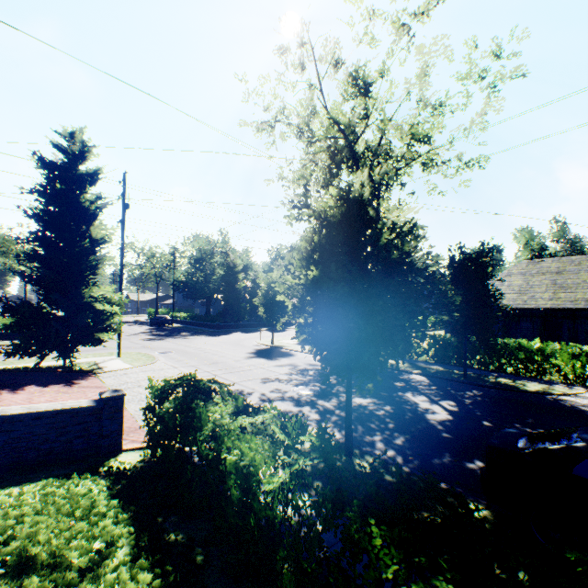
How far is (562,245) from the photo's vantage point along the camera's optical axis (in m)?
68.3

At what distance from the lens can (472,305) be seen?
1339cm

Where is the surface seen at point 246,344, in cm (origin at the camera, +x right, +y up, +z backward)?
(-412, -436, -2559)

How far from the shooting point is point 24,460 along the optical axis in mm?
5484

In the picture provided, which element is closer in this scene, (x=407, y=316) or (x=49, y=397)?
(x=407, y=316)

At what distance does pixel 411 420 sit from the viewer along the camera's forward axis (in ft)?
29.3

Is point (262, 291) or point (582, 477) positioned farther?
point (262, 291)

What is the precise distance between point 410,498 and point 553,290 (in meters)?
25.0

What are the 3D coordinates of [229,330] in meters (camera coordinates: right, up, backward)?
(-8.38, -4.69, -38.03)

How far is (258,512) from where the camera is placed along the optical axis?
3303mm

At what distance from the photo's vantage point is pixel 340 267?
652 centimetres

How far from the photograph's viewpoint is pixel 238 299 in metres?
41.9

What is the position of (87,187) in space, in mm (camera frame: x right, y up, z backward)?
(-10918, 5617, -15562)

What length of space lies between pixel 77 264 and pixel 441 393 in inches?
673

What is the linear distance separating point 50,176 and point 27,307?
660 cm

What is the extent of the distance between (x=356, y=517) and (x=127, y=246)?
6878 centimetres

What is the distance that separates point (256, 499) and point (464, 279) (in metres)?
12.8

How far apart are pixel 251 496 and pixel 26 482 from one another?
175 inches

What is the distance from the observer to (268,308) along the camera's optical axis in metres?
24.7

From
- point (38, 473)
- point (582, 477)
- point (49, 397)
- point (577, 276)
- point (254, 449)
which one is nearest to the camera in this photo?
point (254, 449)

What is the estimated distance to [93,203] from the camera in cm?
1591

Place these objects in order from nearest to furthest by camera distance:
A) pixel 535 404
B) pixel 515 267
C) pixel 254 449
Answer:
pixel 254 449 < pixel 535 404 < pixel 515 267

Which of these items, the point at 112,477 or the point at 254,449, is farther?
the point at 112,477
